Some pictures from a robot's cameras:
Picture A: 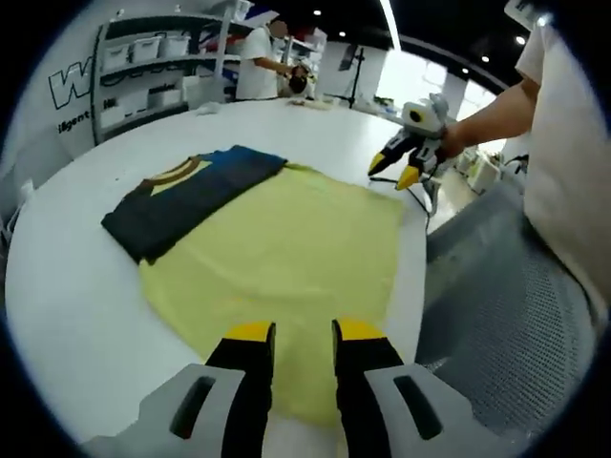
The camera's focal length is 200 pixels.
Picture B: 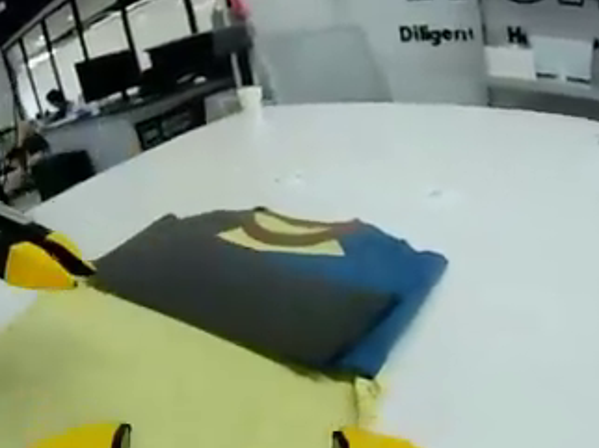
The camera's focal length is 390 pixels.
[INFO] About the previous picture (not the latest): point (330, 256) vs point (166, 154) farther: point (166, 154)
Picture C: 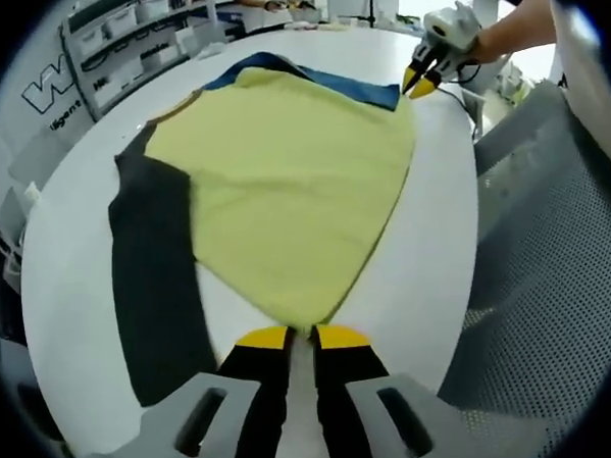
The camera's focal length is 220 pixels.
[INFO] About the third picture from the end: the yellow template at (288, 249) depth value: 23 cm
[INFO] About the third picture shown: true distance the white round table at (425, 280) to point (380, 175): 10 cm
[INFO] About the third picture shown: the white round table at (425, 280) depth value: 14 cm
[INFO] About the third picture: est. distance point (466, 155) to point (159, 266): 35 cm
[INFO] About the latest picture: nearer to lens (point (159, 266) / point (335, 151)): point (159, 266)
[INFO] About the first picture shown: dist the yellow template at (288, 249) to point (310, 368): 13 cm
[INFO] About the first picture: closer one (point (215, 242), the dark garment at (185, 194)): point (215, 242)
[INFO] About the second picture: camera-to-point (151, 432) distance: 21 cm
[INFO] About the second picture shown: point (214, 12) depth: 247 cm
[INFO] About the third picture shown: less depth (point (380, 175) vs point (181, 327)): point (181, 327)
